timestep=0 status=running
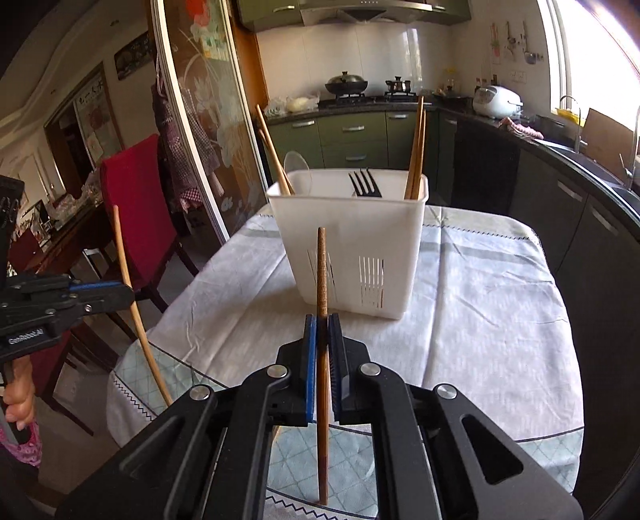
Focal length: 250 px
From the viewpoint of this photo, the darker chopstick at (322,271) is 0.15 m away.
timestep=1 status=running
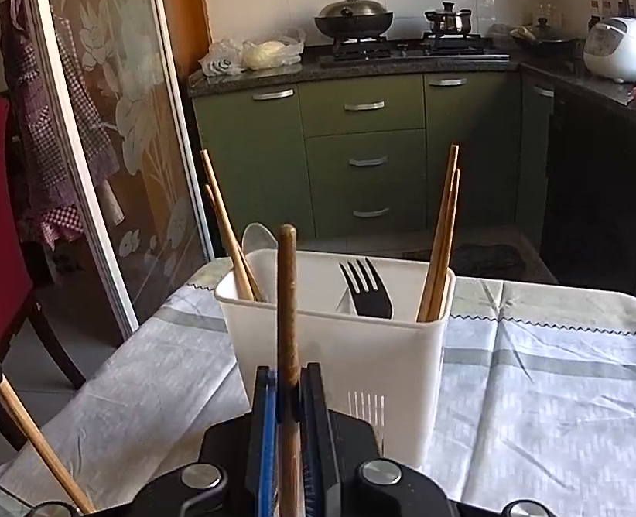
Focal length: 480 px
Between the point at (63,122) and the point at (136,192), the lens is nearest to the point at (63,122).
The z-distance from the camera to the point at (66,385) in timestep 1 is 1.49 m.
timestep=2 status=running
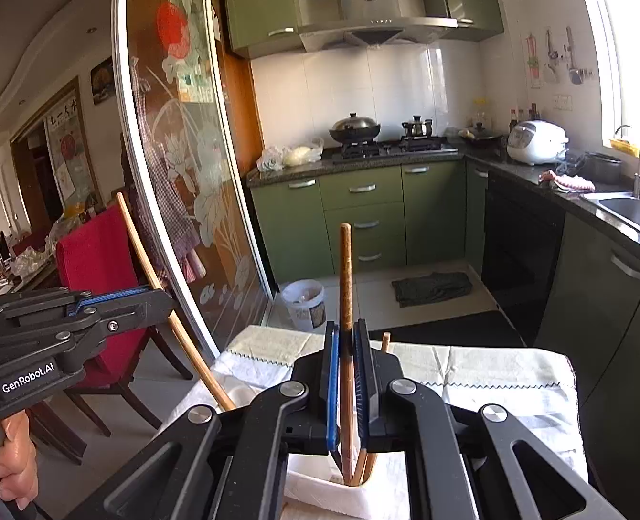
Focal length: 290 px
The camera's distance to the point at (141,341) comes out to 1.11 m.
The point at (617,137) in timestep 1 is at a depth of 1.08 m.
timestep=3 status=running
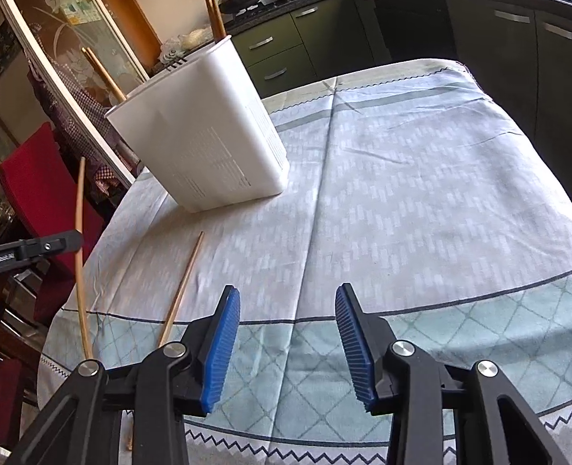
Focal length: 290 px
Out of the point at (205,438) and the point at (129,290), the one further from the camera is the point at (129,290).
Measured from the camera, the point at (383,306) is 0.18 m away.
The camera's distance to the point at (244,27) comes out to 1.38 m.
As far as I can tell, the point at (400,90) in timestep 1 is 1.71 m from the camera.
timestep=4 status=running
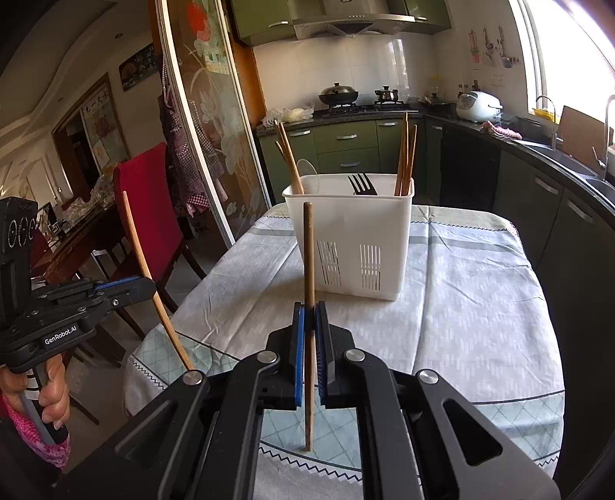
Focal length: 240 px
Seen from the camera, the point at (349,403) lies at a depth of 0.06 m.
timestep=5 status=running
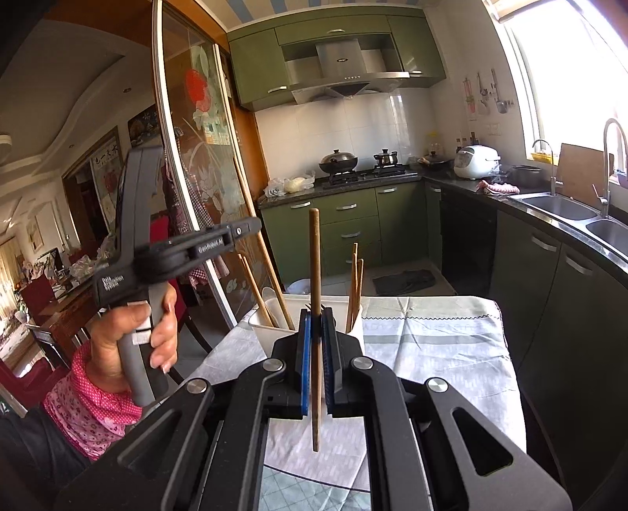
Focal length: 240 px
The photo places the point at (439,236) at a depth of 1.60 m.
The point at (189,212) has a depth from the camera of 0.90 m.
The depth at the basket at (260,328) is 0.30 m.
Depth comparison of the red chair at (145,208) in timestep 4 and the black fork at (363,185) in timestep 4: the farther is the red chair.
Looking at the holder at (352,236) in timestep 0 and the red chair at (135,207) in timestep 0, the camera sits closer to the holder.
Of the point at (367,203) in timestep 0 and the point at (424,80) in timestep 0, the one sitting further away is the point at (424,80) in timestep 0.
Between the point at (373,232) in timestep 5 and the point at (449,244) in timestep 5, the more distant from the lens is the point at (373,232) in timestep 5.
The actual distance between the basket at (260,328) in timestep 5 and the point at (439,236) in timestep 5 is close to 1.66 m.
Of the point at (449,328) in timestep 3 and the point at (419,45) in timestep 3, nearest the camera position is the point at (449,328) in timestep 3.
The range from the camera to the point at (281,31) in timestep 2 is 1.35 m.
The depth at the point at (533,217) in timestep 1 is 1.78 m.
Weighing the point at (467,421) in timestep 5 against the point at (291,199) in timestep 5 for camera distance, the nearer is the point at (467,421) in timestep 5.
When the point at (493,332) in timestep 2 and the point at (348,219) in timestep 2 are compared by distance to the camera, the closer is the point at (493,332) in timestep 2.
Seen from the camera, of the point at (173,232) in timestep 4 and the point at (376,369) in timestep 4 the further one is the point at (173,232) in timestep 4.
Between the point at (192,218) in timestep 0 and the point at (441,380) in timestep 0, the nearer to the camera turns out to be the point at (441,380) in timestep 0.
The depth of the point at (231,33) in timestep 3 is 1.38 m.
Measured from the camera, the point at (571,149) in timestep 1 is 1.37 m away.
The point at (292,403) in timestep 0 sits 0.07 m from the camera.
